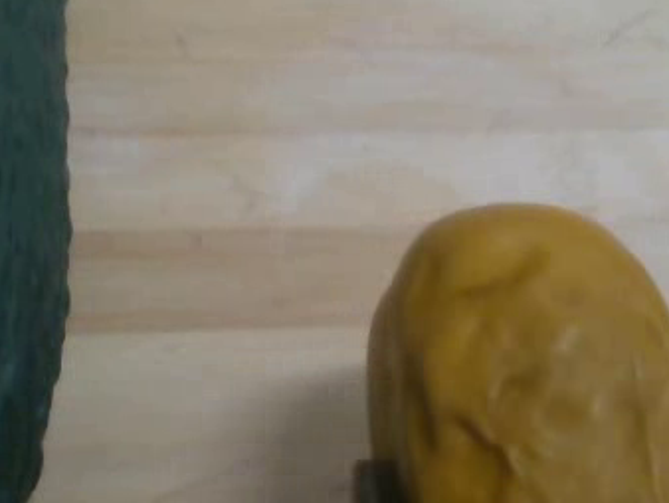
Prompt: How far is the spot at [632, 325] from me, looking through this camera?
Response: Approximately 0.160m

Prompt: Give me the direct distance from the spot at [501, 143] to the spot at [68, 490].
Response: Approximately 0.125m

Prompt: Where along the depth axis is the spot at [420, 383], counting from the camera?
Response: Approximately 0.159m

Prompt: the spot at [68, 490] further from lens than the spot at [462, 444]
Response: Yes

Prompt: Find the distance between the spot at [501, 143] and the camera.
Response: Approximately 0.280m

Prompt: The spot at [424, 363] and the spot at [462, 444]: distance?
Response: Approximately 0.013m

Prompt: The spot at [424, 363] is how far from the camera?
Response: Approximately 0.160m

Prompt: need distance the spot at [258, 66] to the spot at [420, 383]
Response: Approximately 0.139m

